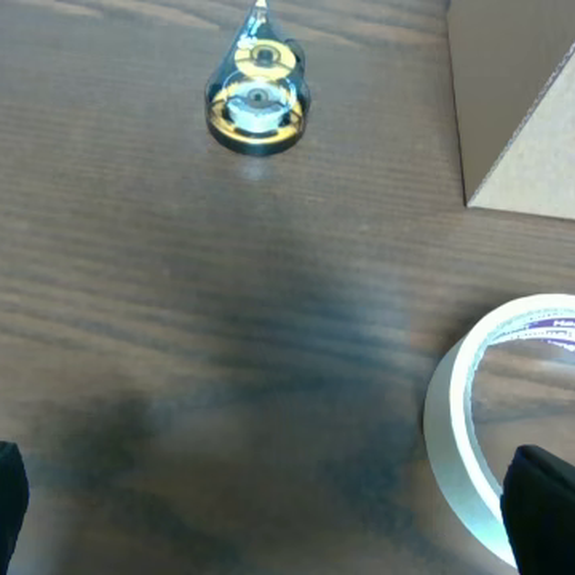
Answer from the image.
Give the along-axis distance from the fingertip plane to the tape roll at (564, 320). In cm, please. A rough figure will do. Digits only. 9
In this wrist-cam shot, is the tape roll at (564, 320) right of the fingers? yes
